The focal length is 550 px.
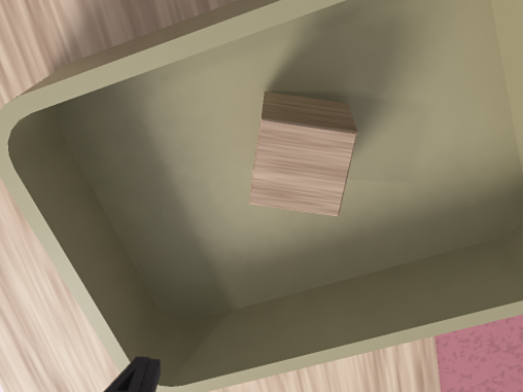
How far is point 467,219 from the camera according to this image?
0.274 metres

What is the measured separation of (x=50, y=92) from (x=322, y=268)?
0.525ft

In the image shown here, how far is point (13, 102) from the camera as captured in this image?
20.5 centimetres

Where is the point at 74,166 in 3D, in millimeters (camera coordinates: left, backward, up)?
(89, -264, 14)

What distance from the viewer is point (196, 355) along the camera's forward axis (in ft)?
0.927

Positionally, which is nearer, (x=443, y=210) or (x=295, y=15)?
(x=295, y=15)

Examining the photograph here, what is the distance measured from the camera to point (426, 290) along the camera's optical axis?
0.865 feet

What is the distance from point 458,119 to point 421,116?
17 mm

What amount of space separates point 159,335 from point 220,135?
113 millimetres

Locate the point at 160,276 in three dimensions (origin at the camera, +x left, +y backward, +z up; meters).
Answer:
(0.054, -0.297, -0.043)

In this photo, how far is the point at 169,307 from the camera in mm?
306

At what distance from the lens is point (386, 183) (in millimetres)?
267

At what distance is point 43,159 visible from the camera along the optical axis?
24.0cm

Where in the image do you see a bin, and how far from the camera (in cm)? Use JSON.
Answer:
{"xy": [419, 184], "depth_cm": 26.6}

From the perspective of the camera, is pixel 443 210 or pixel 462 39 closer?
pixel 462 39

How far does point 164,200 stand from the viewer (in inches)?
10.87

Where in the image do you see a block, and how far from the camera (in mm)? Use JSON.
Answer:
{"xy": [303, 153], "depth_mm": 220}

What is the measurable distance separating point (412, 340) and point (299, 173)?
0.094m
